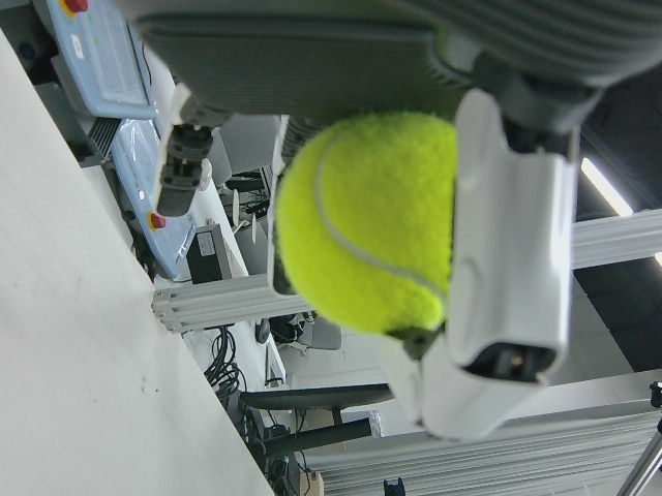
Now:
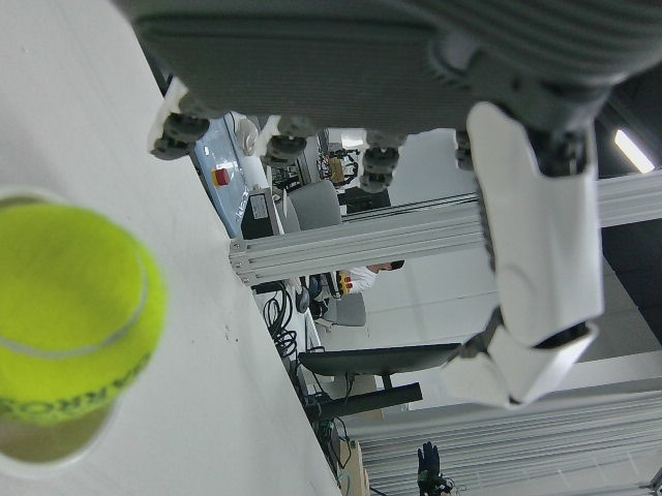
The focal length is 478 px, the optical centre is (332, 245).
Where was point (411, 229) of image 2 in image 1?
hidden
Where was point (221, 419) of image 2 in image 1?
[129, 475]
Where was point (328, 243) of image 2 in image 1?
[251, 292]
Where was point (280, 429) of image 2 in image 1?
[212, 474]
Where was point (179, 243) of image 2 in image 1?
[84, 301]
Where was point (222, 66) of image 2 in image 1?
on the gripper
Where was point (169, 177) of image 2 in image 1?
[75, 235]
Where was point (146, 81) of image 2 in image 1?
[52, 143]
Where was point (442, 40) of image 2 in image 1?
on the gripper
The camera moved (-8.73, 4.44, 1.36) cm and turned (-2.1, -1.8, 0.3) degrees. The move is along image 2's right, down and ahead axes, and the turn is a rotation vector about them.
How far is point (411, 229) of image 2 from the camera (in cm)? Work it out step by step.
Same point in image 1: hidden, so can't triangulate
Depth by eye ≈ 64.6 cm
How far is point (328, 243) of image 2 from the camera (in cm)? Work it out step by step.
Same point in image 1: (251, 292)
Lens distortion: small
With the camera's turn undone = (251, 292) rotated by (2.1, 1.8, -0.3) degrees = (267, 275)
Disparity in x = 267 - 328 = -61 px
Pixels from centre = 267 - 332 = -65 px
Depth = (focal length × move right - pixels from centre × move ahead) / disparity = (478 × (-8.73) - (-65) × 1.36) / (-61) = (-4172.94 - (-88.4)) / (-61) = -4084.54 / (-61) = 67.0 cm
